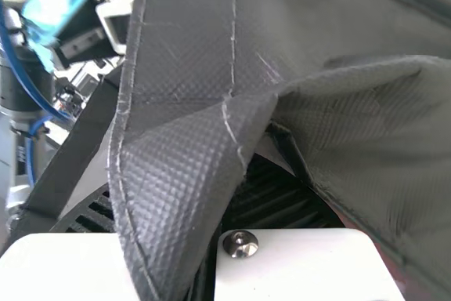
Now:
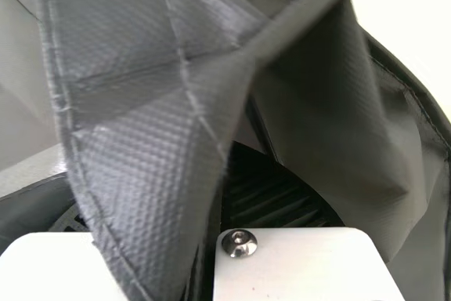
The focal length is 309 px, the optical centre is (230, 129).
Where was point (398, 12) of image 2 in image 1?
out of view
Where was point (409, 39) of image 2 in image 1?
out of view
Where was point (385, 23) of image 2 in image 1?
out of view
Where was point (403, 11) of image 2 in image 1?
out of view
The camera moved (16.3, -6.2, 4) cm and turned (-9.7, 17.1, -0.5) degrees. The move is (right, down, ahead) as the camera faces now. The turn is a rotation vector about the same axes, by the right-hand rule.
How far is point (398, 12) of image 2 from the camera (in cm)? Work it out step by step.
Same point in image 1: out of view, so can't triangulate
Estimated depth: about 40.8 cm
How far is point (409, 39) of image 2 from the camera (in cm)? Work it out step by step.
Same point in image 1: out of view, so can't triangulate
Estimated depth: about 42.5 cm
